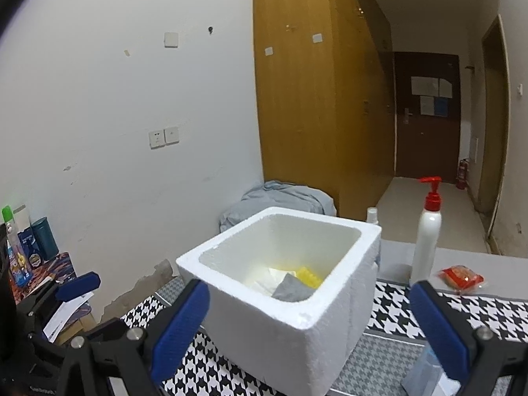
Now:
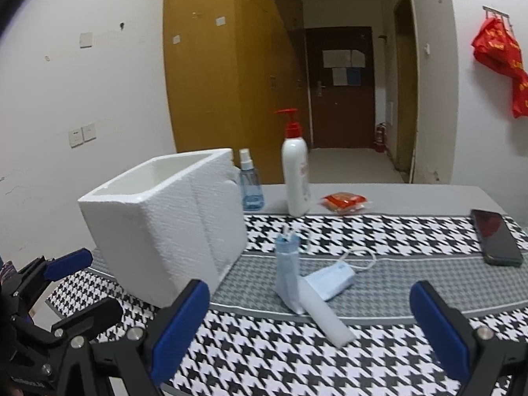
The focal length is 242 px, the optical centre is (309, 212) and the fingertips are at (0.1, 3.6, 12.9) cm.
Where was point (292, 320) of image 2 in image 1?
out of view
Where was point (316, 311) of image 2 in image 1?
out of view
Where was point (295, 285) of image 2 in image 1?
[432, 390]
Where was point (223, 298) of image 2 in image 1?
[345, 385]
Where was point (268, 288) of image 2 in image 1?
[394, 379]
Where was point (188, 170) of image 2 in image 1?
[348, 268]
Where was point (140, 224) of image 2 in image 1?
[295, 343]
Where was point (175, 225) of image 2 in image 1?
[330, 336]
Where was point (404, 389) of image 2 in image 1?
out of view
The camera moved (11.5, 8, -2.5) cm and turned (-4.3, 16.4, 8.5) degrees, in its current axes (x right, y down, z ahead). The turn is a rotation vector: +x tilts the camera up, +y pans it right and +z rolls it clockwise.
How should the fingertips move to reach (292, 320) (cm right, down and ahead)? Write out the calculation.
Match in image 1: out of view, so can't triangulate
Depth by eye ≈ 25.5 cm
Right of the camera ≈ -1.9 cm
Down from the camera ≈ 12.3 cm
From the fingertips = (right, down, depth) − fingertips = (-1.9, 12.3, 25.5) − (0.1, 3.6, 12.9) = (-2.0, 8.7, 12.6) cm
If I closed now, would that point be between the fingertips? no
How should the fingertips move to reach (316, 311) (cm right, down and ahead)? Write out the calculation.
Match in image 1: out of view, so can't triangulate
Depth by eye ≈ 24.7 cm
Right of the camera ≈ 0.8 cm
Down from the camera ≈ 10.8 cm
From the fingertips = (right, down, depth) − fingertips = (0.8, 10.8, 24.7) − (0.1, 3.6, 12.9) = (0.7, 7.2, 11.8) cm
If I closed now, would that point be between the fingertips? no
